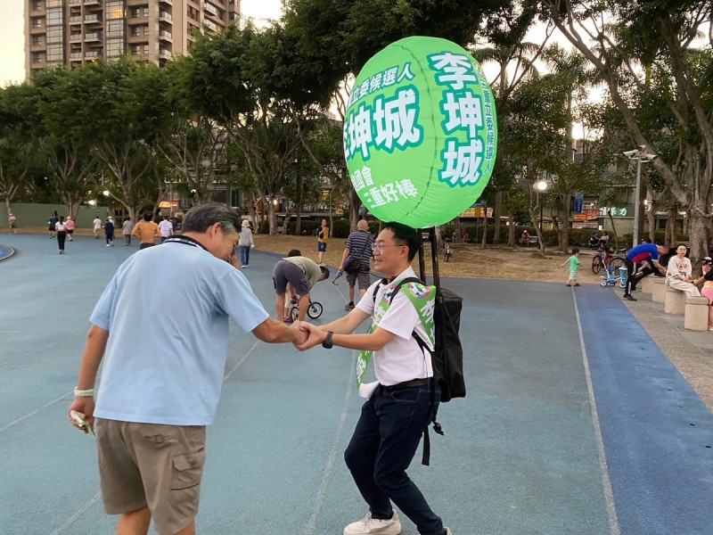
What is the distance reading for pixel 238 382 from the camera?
612 cm

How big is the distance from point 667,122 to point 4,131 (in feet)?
133

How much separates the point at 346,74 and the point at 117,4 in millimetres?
60701

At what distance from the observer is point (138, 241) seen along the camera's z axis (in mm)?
33562

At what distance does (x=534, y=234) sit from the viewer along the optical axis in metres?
40.0

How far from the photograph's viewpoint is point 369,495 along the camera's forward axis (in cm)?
317

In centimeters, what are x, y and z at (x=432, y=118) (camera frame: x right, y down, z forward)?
(47, -91, 331)

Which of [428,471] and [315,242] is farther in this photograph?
[315,242]

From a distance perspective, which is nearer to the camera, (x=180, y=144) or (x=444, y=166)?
(x=444, y=166)

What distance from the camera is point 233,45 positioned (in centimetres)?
2453

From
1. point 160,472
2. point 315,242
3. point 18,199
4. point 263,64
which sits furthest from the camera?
point 18,199

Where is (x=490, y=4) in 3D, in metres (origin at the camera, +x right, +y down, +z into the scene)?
(4.06, -7.98, 16.36)

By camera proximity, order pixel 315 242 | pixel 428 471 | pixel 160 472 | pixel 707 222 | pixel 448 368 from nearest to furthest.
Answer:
pixel 160 472 → pixel 448 368 → pixel 428 471 → pixel 707 222 → pixel 315 242

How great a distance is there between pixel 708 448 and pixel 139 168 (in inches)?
1629

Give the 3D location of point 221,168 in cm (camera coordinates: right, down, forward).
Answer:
(-1115, -821, 4459)

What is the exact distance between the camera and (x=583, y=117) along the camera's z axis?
2619 centimetres

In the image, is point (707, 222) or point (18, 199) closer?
point (707, 222)

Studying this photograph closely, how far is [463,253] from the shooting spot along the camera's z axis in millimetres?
24188

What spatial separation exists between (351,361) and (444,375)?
13.8ft

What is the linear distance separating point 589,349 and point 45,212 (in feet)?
177

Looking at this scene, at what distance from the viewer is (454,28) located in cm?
1634

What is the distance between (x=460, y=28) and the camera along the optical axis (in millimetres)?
16359

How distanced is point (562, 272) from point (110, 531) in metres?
19.1
